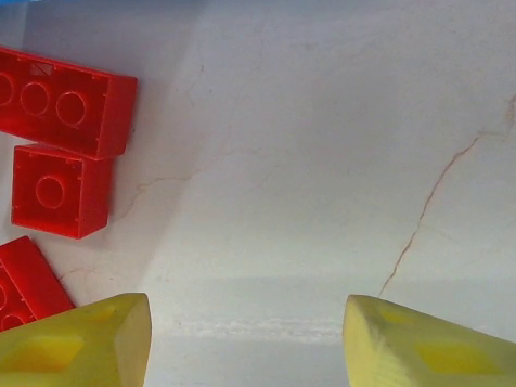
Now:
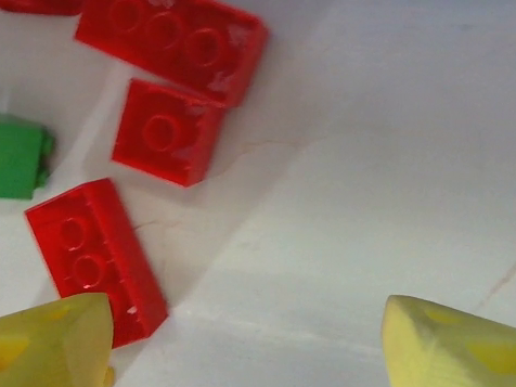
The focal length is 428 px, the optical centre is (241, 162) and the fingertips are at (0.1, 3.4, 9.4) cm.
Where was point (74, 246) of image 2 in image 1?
out of view
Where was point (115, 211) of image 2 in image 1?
[34, 267]
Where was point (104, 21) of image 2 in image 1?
out of view
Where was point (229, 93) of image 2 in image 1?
[100, 147]
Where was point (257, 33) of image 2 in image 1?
[114, 87]
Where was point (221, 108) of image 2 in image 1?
[100, 160]
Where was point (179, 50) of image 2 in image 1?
[51, 114]
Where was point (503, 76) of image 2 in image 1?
[351, 86]
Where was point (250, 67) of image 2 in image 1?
[128, 115]
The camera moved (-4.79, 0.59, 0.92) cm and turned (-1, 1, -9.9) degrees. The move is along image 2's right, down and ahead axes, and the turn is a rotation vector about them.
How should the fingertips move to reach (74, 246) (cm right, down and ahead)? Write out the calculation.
In image 1: out of view, so can't triangulate
Depth by eye: about 16.7 cm
Right of the camera = (x - centre x) * depth / focal length = (74 - 241) * 16.7 / 428 = -6.5 cm
Down from the camera = (y - centre y) * depth / focal length = (246 - 162) * 16.7 / 428 = 3.3 cm
Offset = (right, down, depth) - fingertips = (-6.5, 3.3, 16.7) - (0.1, 3.4, 9.4) = (-6.6, -0.1, 7.3) cm
Is that point where the fingertips would close? no
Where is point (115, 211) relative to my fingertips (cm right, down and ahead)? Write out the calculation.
In image 1: (34, 267)
Lens distortion: small
Without the rotation = (34, 267) rotated by (1, -1, 9.9) degrees = (11, 222)
Parallax in x = 11 - 115 = -104 px
Pixels from centre = 11 - 241 = -230 px
Depth = (focal length * move right - pixels from centre * move ahead) / parallax = (428 * (-4.79) - (-230) * 0.92) / (-104) = (-2050.12 - (-211.6)) / (-104) = -1838.52 / (-104) = 17.7 cm
Right of the camera = (x - centre x) * depth / focal length = (115 - 241) * 17.7 / 428 = -5.2 cm
Down from the camera = (y - centre y) * depth / focal length = (211 - 162) * 17.7 / 428 = 2.0 cm
Offset = (right, down, depth) - fingertips = (-5.2, 2.0, 17.7) - (0.1, 3.4, 9.4) = (-5.3, -1.4, 8.3) cm
Is that point where the fingertips would close? no
